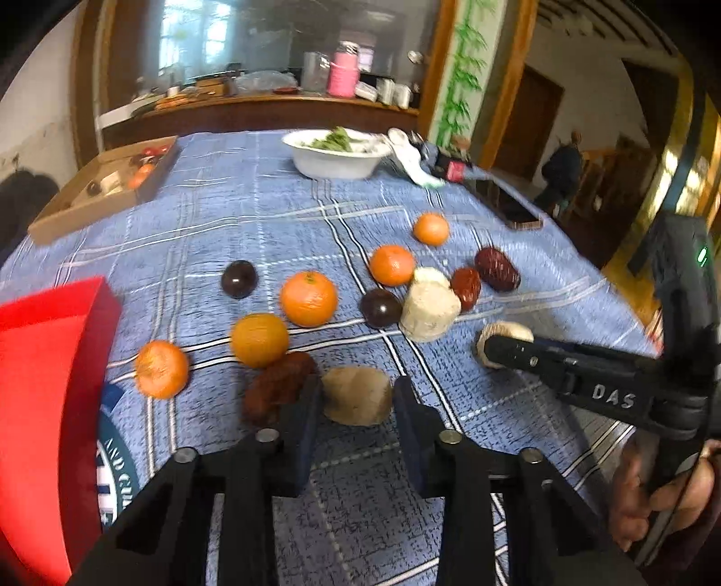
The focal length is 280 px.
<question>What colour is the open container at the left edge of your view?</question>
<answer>Bright red</answer>
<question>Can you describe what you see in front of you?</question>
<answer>A black gripper is reaching toward a beige chunk on a table with a blue patterned cloth, with small orange fruits, dark round items and reddish-brown wrinkled items scattered around, while a hand holds another black gripper device on the right.</answer>
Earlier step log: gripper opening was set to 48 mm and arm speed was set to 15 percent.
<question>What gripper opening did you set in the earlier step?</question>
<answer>I set the gripper opening to 48 mm.</answer>
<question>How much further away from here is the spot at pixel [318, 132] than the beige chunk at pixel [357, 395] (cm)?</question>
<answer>24.7 centimetres</answer>
